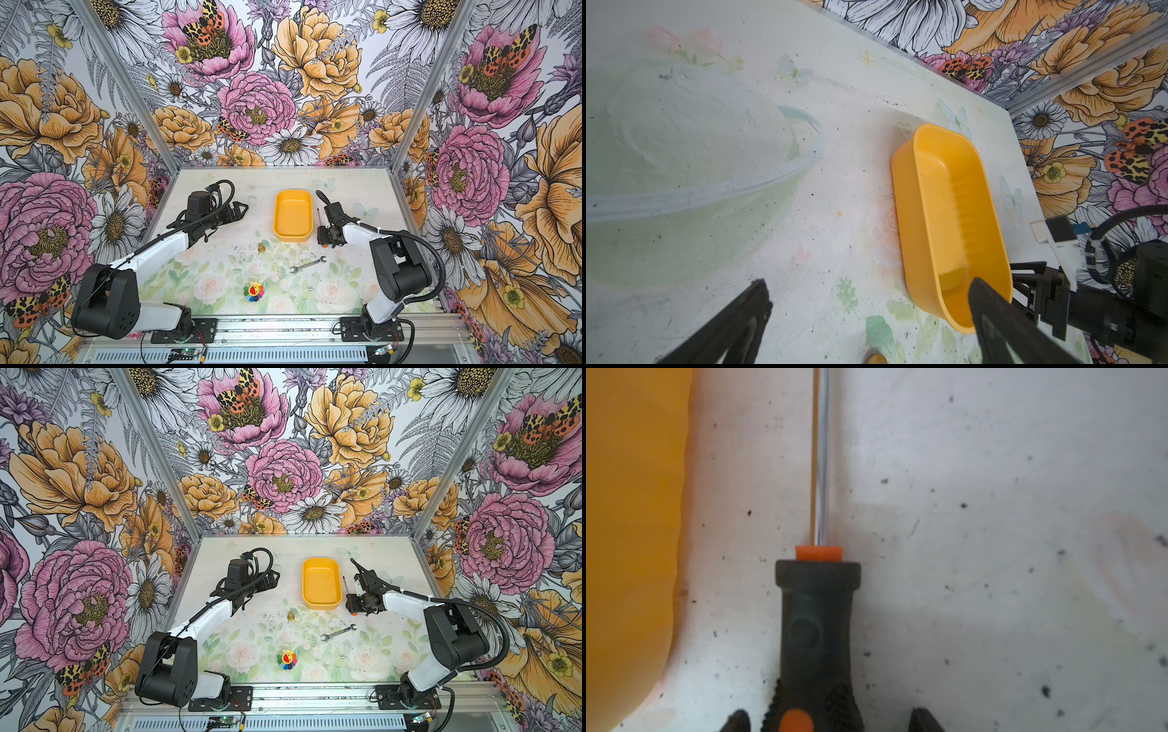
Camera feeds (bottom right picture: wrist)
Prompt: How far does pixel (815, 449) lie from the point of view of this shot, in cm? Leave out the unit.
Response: 9.5

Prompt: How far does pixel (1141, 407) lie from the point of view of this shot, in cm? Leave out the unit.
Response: 9.4

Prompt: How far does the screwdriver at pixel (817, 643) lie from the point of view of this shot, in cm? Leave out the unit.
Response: 7.7

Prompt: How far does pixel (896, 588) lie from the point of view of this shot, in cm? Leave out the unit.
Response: 9.8

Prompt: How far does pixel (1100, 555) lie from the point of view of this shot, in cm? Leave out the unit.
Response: 9.7

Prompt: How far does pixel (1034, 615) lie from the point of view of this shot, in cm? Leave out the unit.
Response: 9.8

